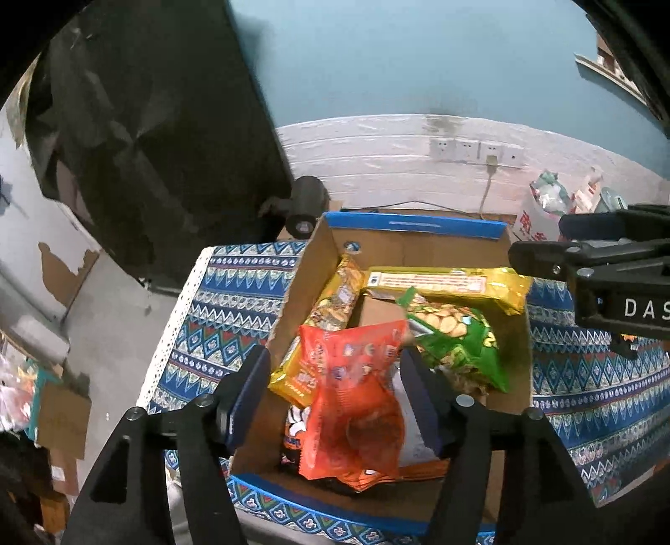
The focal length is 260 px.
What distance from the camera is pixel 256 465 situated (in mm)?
185

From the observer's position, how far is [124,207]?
420mm

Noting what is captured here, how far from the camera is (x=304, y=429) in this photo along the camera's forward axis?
213 millimetres

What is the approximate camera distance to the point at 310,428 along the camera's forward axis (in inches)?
7.21

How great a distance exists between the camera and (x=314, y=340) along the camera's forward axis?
213 millimetres

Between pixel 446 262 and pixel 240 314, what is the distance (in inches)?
12.58

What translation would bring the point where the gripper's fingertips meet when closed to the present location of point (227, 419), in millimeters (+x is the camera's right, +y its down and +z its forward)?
(-32, 7, -65)

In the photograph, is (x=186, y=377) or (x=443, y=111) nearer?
(x=186, y=377)

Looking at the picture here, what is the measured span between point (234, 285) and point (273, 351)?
24.9 centimetres

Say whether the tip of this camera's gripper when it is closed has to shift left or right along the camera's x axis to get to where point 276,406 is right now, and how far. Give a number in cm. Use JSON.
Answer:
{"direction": "left", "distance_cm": 5.5}

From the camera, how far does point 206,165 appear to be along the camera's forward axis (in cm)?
49.6

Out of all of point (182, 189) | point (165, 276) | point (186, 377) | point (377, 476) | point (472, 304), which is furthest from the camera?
point (165, 276)

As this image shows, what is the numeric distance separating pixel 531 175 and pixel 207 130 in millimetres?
1008

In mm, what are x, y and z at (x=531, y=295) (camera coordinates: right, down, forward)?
(281, 19, 285)

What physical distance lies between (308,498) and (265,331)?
0.832ft

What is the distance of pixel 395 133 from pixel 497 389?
75.9 centimetres

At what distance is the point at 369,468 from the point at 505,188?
95.2 cm

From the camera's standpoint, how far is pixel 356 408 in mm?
180

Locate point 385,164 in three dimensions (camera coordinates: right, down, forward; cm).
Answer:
(17.6, -40.1, 80.1)

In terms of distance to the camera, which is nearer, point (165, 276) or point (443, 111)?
point (443, 111)

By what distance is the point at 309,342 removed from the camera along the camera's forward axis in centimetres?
21.6

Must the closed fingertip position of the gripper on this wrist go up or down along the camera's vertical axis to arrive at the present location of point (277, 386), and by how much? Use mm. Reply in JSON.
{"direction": "down", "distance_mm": 54}

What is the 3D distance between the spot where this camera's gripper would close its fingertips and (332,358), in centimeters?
6.7

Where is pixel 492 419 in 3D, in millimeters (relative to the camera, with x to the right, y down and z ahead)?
(52, 45, 63)

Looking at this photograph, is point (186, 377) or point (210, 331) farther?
point (210, 331)

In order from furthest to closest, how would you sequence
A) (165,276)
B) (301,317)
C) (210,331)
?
1. (165,276)
2. (210,331)
3. (301,317)

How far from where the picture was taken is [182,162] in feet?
1.40
